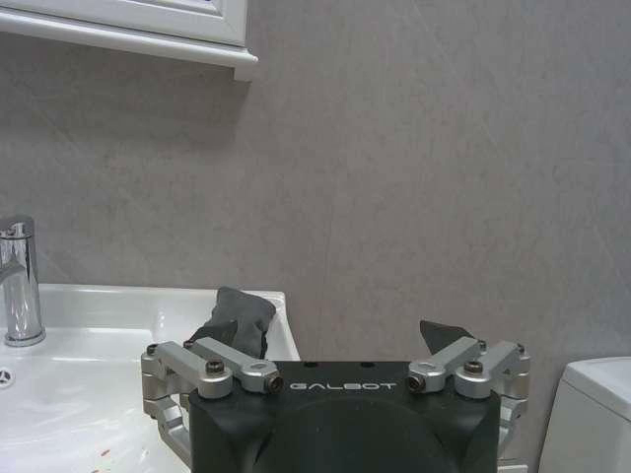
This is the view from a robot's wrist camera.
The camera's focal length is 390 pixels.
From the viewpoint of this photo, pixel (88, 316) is 59.4 centimetres away.
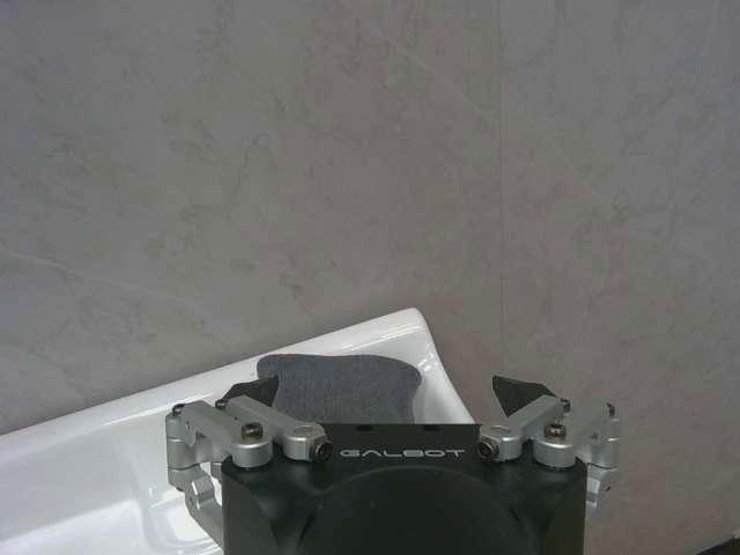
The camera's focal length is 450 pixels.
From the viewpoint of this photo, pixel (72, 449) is 29.5 centimetres away.
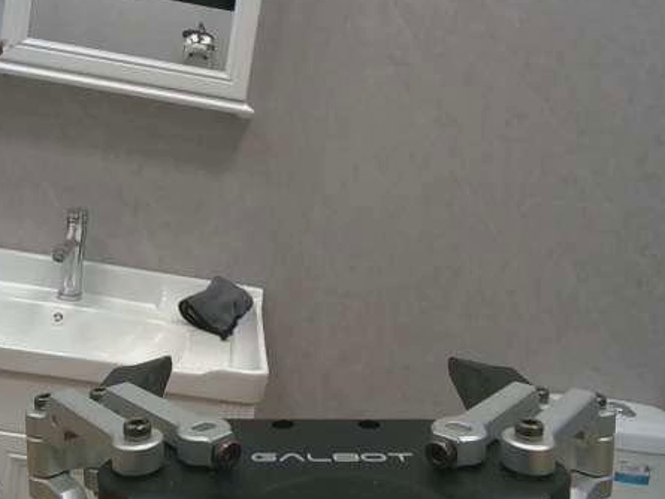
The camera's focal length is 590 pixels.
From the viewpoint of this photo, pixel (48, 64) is 100.8 centimetres away.
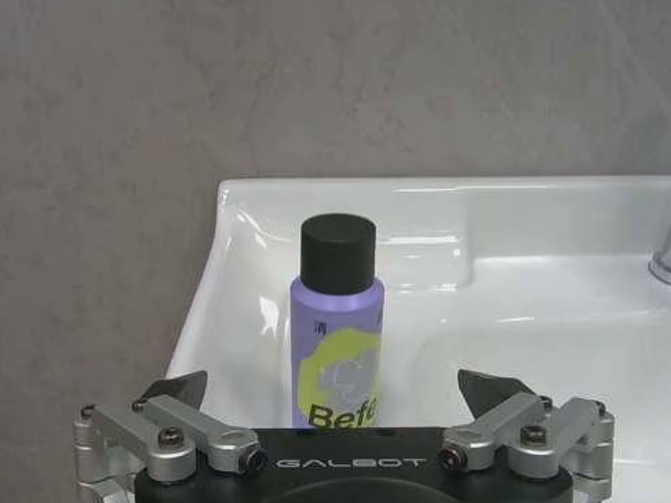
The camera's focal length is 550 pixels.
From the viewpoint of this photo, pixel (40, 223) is 48.4 centimetres away.
